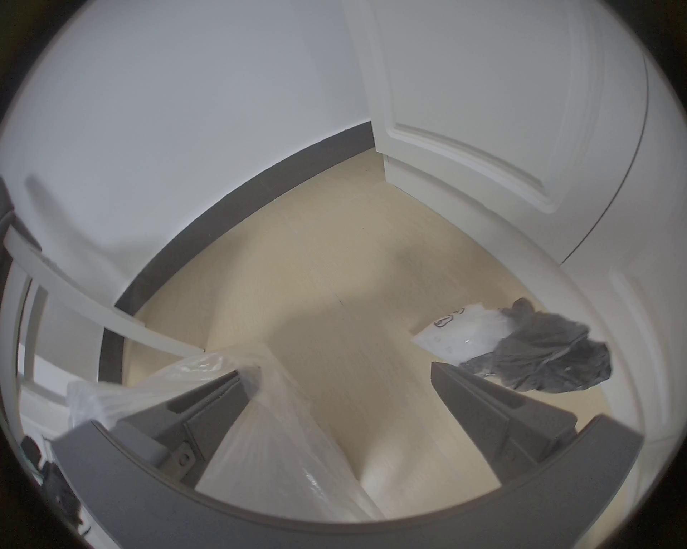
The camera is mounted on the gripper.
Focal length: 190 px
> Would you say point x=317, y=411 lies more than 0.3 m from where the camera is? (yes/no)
No.
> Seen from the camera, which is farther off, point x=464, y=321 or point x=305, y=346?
The farther one is point x=305, y=346.
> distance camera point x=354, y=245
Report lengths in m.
It's 0.355 m away.
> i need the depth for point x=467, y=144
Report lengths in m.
Looks like 0.194 m.
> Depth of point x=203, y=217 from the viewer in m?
I'd estimate 0.419 m.
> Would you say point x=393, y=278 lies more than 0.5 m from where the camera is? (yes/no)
No.
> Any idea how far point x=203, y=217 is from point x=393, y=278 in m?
Approximately 0.509 m.
